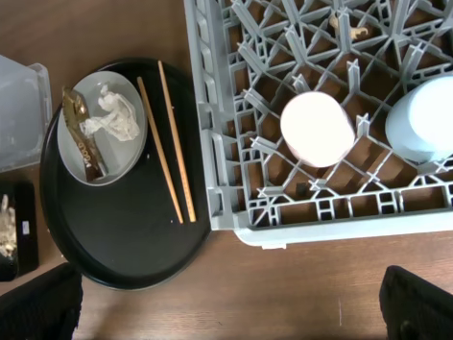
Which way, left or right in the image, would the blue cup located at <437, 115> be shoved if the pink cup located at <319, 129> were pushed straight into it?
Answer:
right
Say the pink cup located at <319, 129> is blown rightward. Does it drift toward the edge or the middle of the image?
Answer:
the edge
